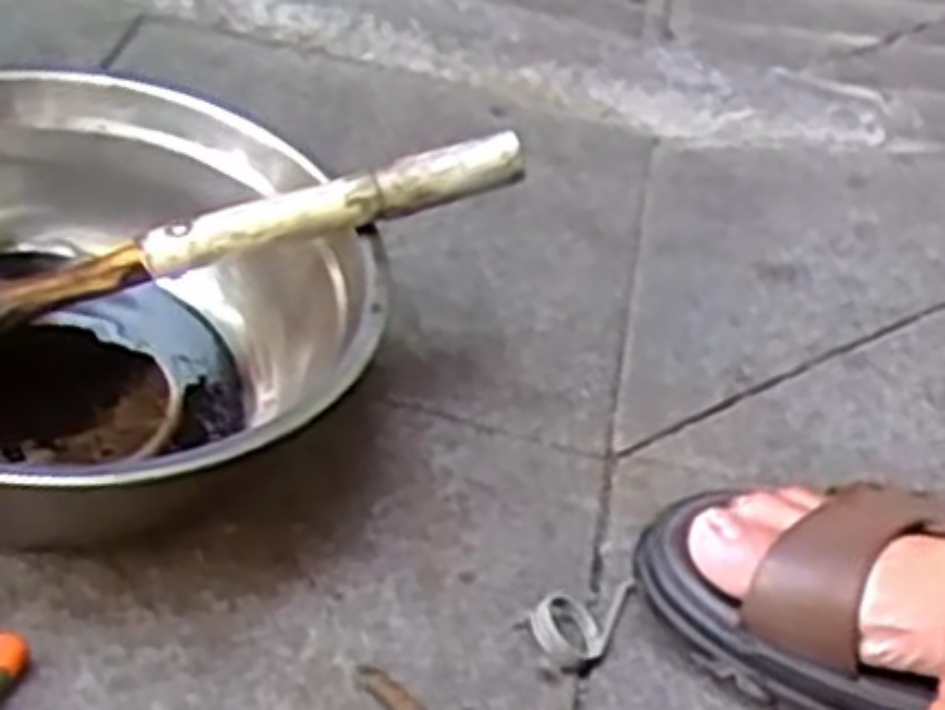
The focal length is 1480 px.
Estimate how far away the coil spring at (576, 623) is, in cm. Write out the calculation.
Edge pixels: (527, 618), (619, 618)
Actual span ≈ 3.5 cm
Span in the image = 619 − 527 = 92 px
Depth = focal length × actual span ÷ span in the image = 1480 × 3.5 ÷ 92 = 56.3 cm
